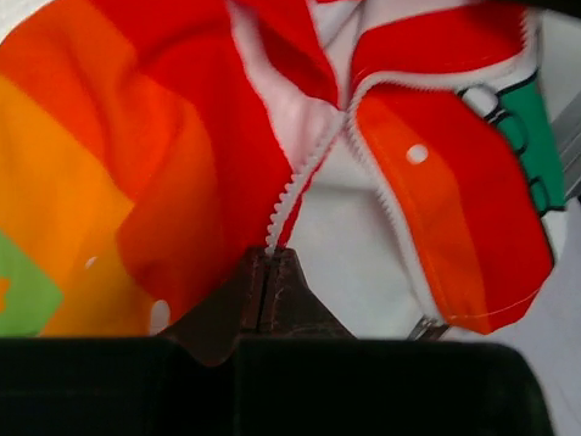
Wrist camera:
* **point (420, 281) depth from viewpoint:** 25.8 cm
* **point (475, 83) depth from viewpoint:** 23.8 cm
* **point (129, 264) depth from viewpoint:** 17.8 cm
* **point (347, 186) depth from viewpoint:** 24.7 cm
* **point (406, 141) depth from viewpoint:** 23.4 cm
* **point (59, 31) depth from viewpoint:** 17.6 cm
